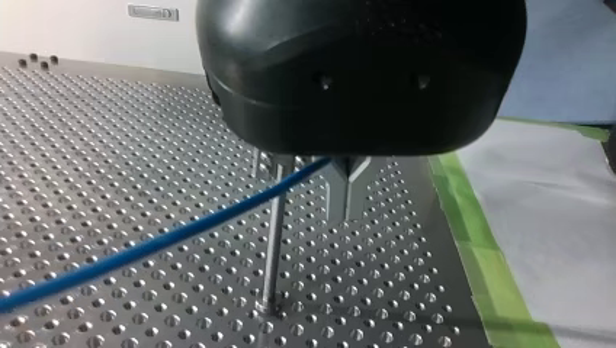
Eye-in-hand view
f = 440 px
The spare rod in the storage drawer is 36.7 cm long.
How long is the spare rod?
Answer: 36.7 cm
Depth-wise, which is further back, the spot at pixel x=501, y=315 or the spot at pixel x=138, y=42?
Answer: spot at pixel x=138, y=42
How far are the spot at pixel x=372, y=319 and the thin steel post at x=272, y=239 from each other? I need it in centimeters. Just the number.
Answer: 9.6
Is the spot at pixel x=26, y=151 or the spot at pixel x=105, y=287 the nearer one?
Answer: spot at pixel x=105, y=287
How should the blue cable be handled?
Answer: Gently, without kinking or yanking it.
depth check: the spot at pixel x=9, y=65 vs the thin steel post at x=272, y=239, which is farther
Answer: spot at pixel x=9, y=65
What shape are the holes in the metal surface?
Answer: The holes are round.
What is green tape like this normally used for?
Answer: It is normally used for masking edges or holding sheets in place temporarily.
